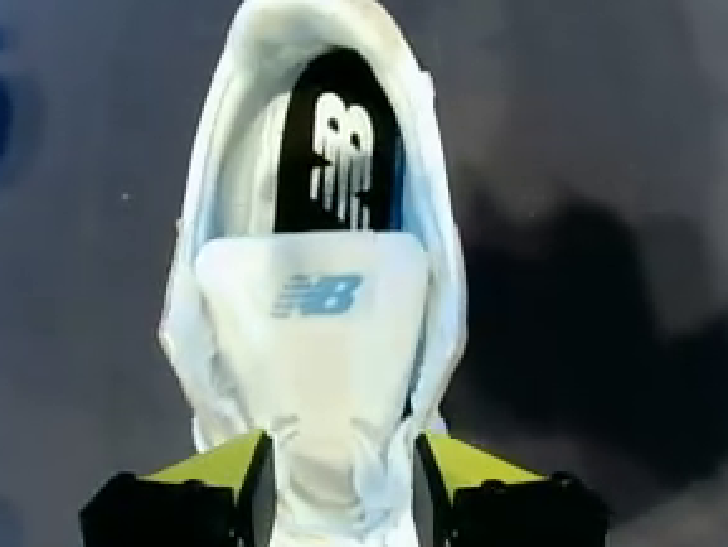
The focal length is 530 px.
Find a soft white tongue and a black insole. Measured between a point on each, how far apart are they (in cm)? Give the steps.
Soft white tongue: pixel (313, 311), depth ~ 16.9 cm
Black insole: pixel (341, 134), depth ~ 21.8 cm
Gap across the image ~ 6.6 cm
Depth gap = 21.8 - 16.9 = 4.9 cm
Total distance = sqrt(gap across the image**2 + depth gap**2) = sqrt(6.6**2 + 4.9**2) = 8.2 cm
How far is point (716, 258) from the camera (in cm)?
24.5
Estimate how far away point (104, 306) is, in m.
0.27
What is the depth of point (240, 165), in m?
0.20
